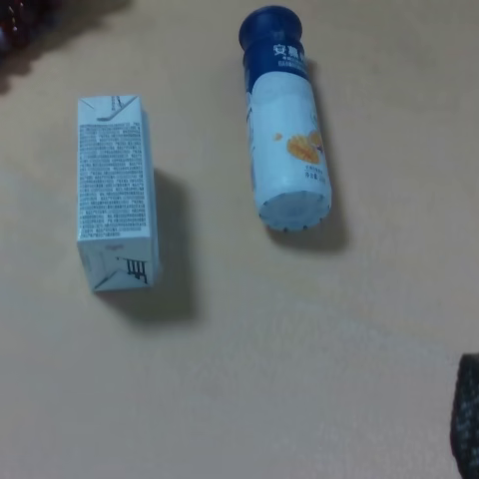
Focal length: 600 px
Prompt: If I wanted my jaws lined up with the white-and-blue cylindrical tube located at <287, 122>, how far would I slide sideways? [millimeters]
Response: Right: 64 mm.

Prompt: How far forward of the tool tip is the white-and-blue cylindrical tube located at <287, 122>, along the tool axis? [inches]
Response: Approximately 12.0 in.

